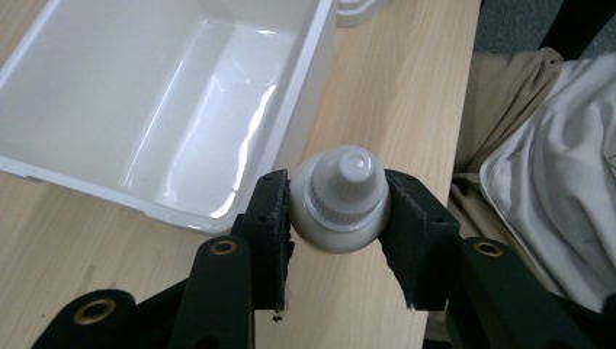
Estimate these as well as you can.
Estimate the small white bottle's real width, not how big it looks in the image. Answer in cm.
2.9 centimeters

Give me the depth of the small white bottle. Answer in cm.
7.9 centimeters

